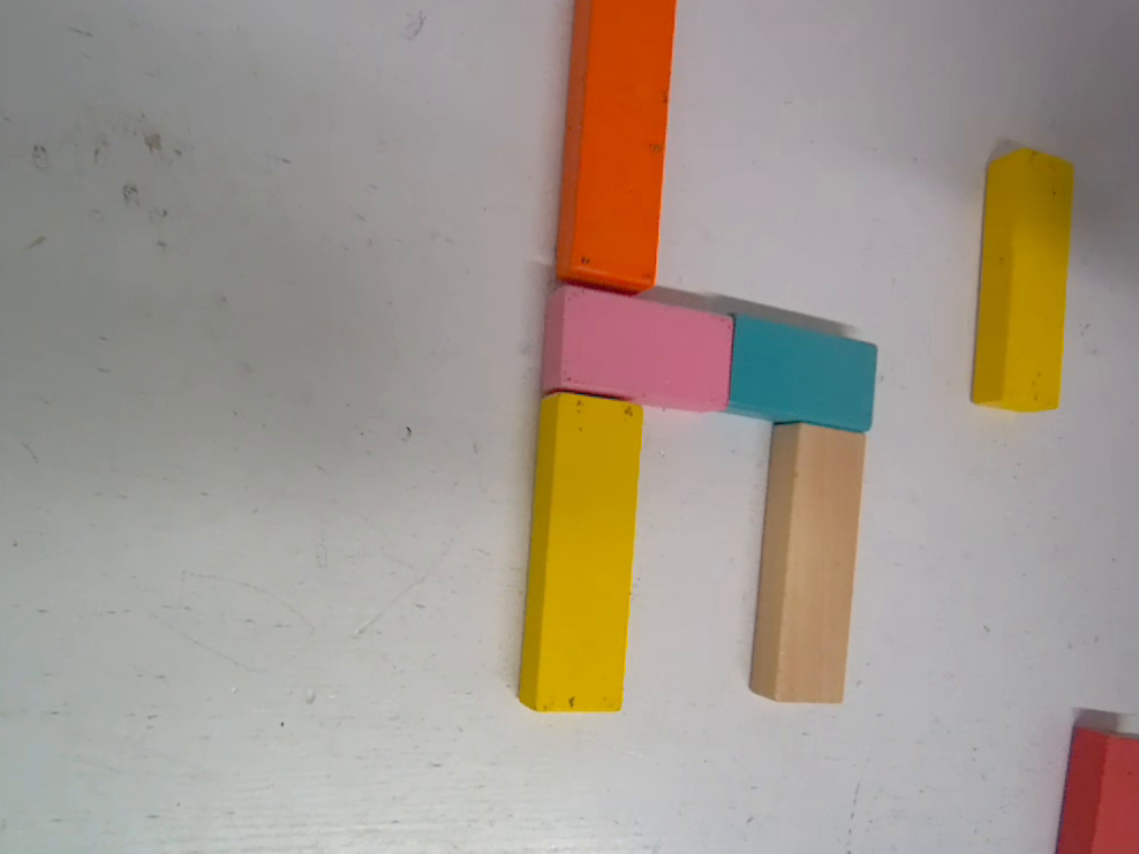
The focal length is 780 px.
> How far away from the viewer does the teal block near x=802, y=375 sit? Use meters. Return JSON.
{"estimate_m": 0.256}
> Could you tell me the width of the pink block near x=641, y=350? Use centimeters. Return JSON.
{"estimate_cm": 2.9}
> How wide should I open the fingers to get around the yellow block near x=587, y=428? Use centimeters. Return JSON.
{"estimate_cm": 3.1}
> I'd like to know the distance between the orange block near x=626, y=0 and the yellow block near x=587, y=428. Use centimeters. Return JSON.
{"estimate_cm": 12.1}
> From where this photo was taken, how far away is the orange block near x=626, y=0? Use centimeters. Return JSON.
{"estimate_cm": 23.2}
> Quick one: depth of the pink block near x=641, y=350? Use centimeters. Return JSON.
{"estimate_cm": 23.5}
